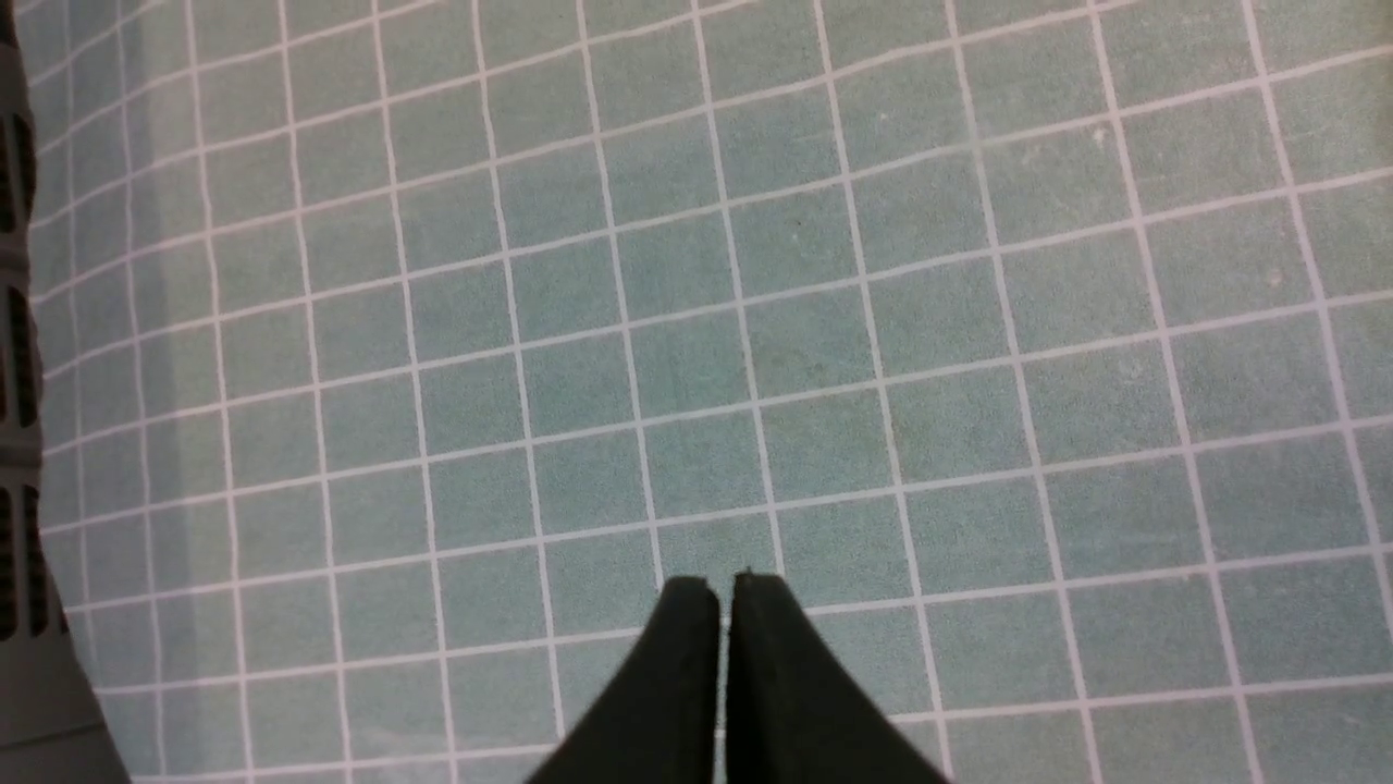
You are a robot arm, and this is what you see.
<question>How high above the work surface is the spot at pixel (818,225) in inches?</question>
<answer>Approximately 0.0 inches.</answer>
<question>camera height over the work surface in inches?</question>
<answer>Approximately 14.2 inches.</answer>
